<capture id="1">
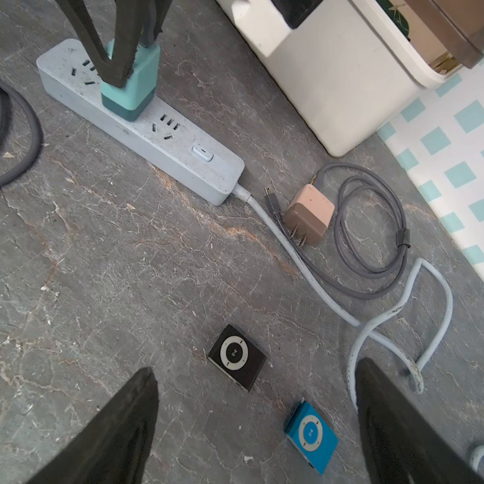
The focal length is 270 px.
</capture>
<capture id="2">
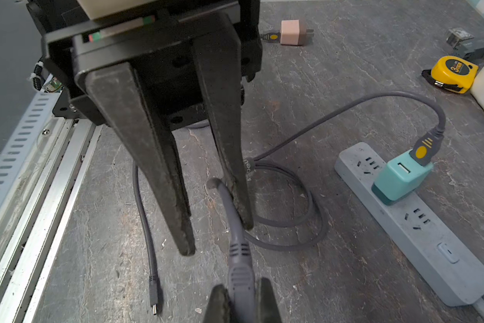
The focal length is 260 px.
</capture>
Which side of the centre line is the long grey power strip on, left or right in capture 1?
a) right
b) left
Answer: b) left
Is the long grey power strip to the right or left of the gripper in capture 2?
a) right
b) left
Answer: a) right
